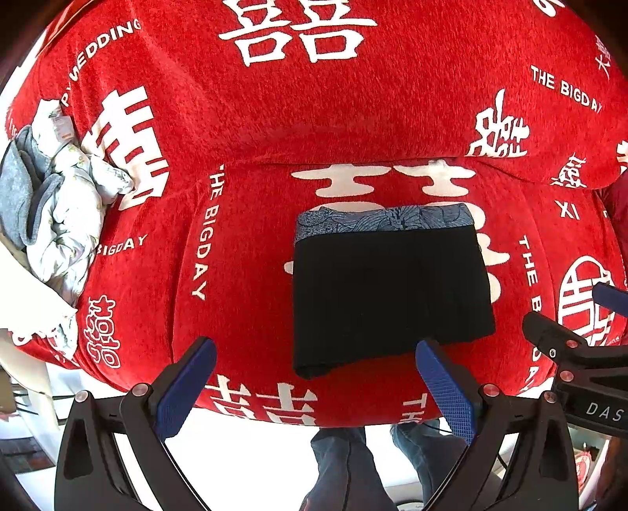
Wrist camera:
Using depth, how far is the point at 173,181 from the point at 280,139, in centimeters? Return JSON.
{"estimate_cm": 28.1}
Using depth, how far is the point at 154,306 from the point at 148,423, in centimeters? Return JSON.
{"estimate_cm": 43.4}
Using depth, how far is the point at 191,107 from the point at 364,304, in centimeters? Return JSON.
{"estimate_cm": 46.4}
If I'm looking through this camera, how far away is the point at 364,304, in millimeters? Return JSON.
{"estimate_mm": 313}
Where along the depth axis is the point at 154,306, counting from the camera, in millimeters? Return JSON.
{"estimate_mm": 396}
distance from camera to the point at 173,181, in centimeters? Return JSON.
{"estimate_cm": 47.8}
